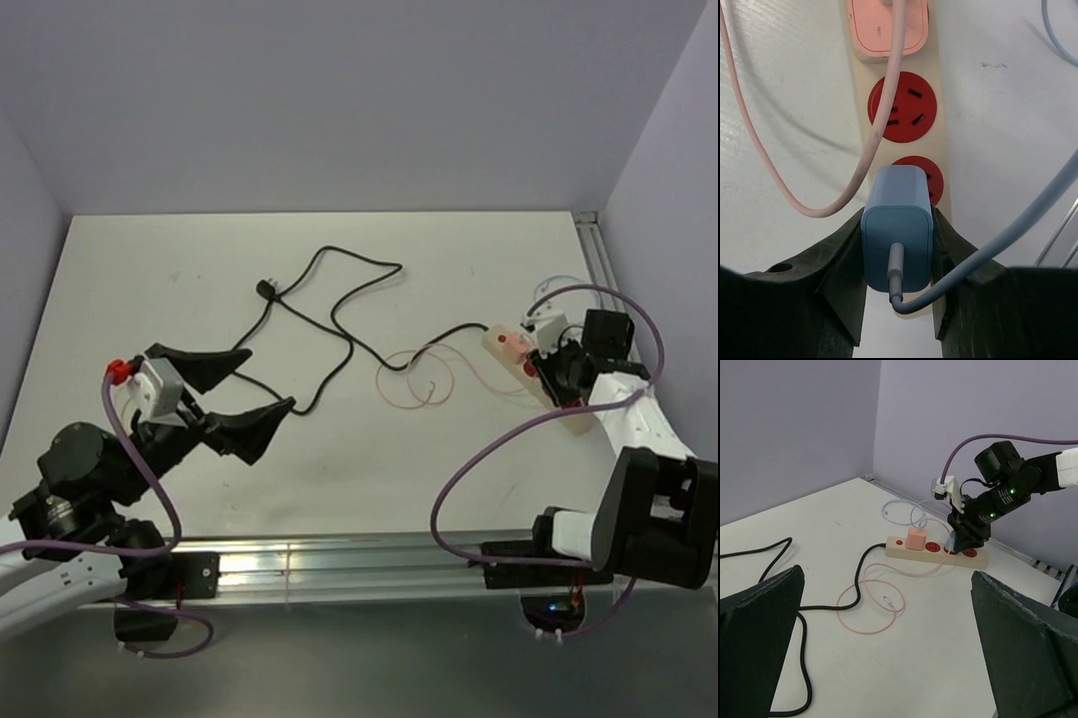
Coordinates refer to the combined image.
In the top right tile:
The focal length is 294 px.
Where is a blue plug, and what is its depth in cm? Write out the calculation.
Position in the image: (897, 224)
Edge pixels: (861, 228), (933, 228)
Span in pixels = 933 − 861 = 72 px
Physical span ≈ 2.6 cm
Distance from the camera = focal length × physical span / span in pixels = 294 × 2.6 / 72 = 10.6 cm
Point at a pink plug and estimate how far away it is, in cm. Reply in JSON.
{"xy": [888, 24], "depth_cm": 10.2}
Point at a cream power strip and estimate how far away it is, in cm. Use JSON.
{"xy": [933, 97], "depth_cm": 15.5}
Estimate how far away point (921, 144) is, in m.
0.163
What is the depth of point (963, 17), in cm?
17.6
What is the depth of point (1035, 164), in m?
0.219
